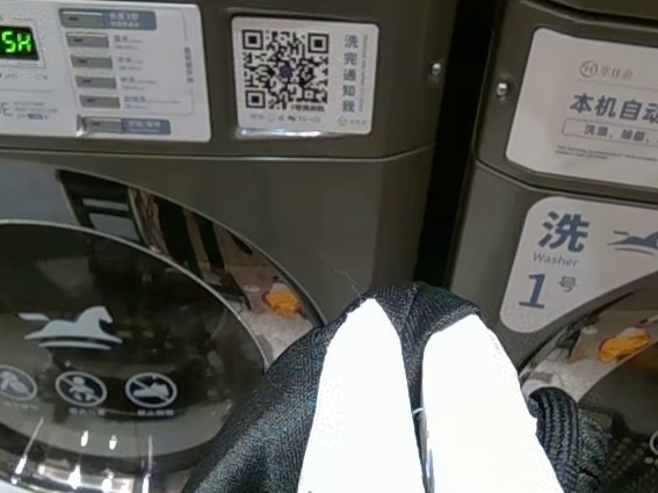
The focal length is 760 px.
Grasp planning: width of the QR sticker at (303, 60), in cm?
approximately 9.9 centimetres
